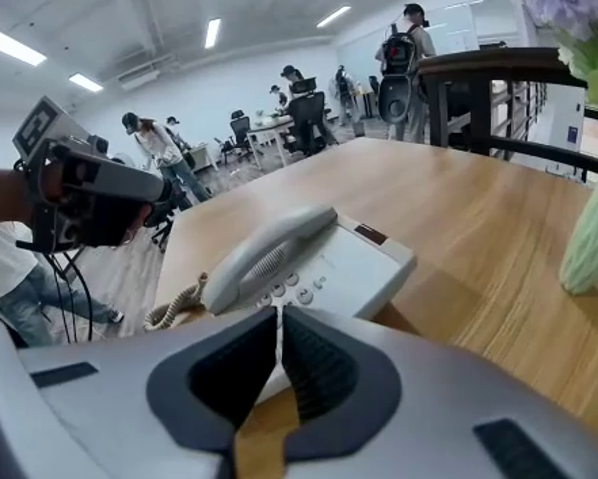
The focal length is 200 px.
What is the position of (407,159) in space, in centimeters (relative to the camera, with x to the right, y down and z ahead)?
(30.3, -20.9, 50.4)

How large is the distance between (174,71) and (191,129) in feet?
4.931

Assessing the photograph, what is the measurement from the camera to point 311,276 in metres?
0.216

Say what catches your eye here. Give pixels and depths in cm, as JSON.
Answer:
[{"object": "telephone", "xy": [309, 263], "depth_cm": 22.8}]

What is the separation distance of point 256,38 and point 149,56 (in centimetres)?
260.2

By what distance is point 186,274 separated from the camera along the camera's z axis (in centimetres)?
35.3

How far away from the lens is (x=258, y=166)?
12.004 feet

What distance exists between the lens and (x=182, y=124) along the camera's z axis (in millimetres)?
3791

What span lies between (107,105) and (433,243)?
594.6 centimetres

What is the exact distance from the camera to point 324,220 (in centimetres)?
25.0

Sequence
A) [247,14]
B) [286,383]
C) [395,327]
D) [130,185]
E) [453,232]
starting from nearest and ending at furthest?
[130,185], [286,383], [395,327], [453,232], [247,14]

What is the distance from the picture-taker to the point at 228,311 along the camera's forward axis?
232 mm

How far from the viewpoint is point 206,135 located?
4114 millimetres

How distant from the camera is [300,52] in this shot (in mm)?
4151

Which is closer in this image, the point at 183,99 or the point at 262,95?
the point at 183,99

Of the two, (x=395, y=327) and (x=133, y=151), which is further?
(x=133, y=151)

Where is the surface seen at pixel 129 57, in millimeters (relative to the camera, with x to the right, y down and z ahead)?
(-3534, -3679, 2369)

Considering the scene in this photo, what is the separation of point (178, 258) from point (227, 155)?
15.526 ft
